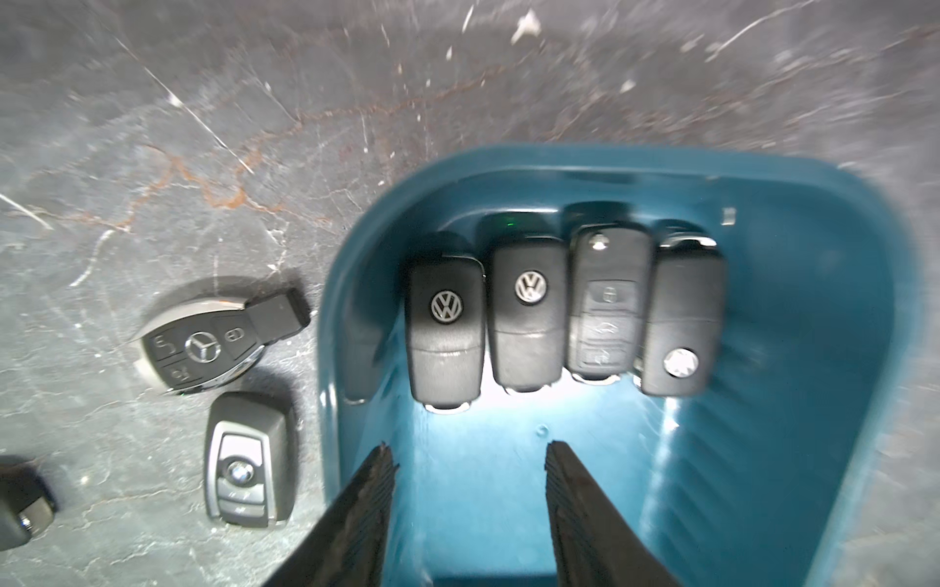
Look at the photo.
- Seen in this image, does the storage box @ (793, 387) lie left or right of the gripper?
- Right.
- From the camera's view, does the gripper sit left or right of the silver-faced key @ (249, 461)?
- Right.
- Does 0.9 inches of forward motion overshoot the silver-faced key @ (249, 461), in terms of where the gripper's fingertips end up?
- No.
